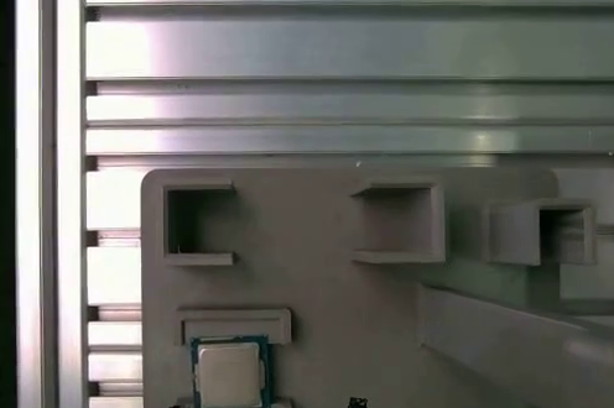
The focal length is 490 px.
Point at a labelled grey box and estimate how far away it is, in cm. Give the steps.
Position in the image: (197, 320)
Opposite edges: (178, 326), (291, 325)
Span in pixels = √((291 - 178)² + (326 - 325)²) = 113 px
Real span ≈ 5.6 cm
Depth = focal length · real span / span in pixels = 490 · 5.6 / 113 = 24.3 cm
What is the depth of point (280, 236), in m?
0.253
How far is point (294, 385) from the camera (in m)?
0.253
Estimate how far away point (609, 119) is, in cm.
26.1
